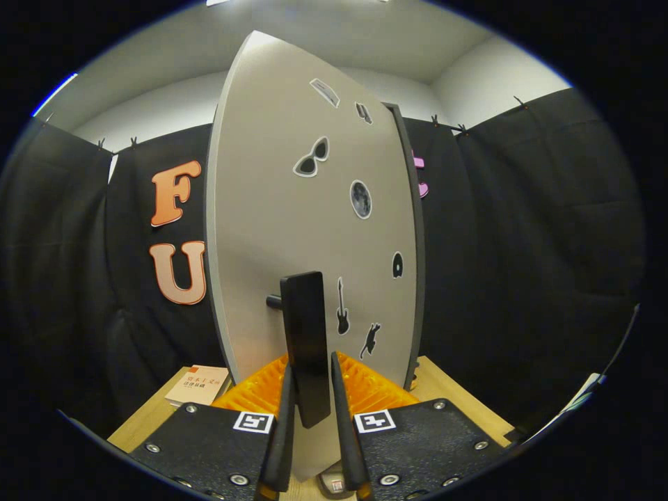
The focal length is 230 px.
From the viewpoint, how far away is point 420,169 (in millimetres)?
939

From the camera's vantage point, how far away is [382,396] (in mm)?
84

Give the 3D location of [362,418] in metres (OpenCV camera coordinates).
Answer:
(0.013, 0.073, 0.063)

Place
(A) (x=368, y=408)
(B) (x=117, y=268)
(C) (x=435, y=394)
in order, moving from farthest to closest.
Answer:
(B) (x=117, y=268) → (C) (x=435, y=394) → (A) (x=368, y=408)

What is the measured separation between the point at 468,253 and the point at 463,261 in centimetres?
5.3

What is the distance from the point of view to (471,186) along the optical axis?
94.3 cm

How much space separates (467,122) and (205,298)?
65.60 inches

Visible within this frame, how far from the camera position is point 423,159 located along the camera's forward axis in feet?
3.081

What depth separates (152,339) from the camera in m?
0.767

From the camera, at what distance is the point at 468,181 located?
37.03 inches

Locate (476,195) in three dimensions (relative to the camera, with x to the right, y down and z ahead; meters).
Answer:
(0.700, -0.312, 0.924)

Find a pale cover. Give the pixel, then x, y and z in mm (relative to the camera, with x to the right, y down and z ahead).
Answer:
[198,385], at (-412, 482, 496)

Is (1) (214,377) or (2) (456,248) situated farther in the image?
(2) (456,248)

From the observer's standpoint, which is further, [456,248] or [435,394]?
[456,248]

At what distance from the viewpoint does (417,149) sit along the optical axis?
3.073 feet

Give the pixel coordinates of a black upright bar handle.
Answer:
[304, 342]

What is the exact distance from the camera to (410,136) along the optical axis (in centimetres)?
93.3

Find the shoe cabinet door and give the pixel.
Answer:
(294,223)

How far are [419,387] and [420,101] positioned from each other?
1593 mm

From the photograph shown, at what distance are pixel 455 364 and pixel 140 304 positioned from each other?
5.413 feet
